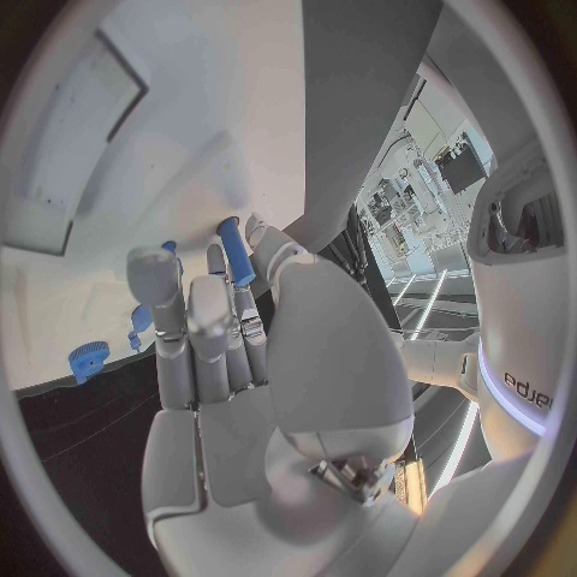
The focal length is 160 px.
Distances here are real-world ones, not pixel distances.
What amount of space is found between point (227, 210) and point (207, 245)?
0.035 meters

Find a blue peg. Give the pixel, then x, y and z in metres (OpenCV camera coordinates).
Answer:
[235,249], at (-0.035, -0.023, 0.118)

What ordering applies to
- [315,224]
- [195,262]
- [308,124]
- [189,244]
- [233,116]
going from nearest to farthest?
[233,116] → [308,124] → [189,244] → [195,262] → [315,224]

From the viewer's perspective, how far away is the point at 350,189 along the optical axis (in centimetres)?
25.5

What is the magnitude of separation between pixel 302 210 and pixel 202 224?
0.471ft

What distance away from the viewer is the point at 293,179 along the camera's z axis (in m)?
0.141

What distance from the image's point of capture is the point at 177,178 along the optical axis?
67 mm

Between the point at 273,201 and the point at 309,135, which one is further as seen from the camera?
the point at 273,201

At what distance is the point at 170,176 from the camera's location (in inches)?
2.49

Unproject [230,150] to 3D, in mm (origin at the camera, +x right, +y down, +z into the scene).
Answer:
(-30, -62, 77)

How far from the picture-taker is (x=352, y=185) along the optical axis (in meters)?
0.249

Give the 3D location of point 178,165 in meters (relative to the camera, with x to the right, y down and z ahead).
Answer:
(-0.051, -0.048, 0.062)

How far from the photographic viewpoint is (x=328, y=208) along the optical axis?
10.84 inches

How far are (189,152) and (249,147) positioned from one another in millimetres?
37

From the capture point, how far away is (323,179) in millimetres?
175

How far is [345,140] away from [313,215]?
0.131m

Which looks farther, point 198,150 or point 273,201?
point 273,201

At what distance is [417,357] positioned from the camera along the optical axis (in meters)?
0.312
